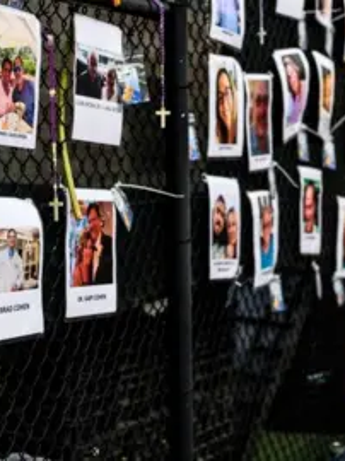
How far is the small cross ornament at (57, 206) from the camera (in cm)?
261.9
